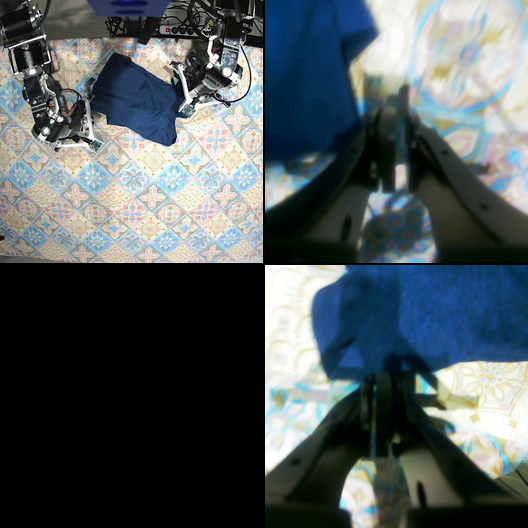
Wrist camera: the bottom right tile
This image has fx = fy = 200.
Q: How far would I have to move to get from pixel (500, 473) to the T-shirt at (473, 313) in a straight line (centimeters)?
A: Roughly 14.6 cm in a straight line.
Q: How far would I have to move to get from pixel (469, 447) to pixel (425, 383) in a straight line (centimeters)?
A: Roughly 7.4 cm in a straight line.
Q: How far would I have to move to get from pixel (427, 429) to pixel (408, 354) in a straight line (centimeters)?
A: Roughly 8.5 cm in a straight line.
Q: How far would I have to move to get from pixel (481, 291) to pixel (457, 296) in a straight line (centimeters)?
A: Roughly 1.6 cm in a straight line.
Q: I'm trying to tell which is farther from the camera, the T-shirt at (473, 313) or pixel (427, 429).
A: The T-shirt at (473, 313) is further.
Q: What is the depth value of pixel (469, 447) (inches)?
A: The camera is 7.3 in from pixel (469, 447).
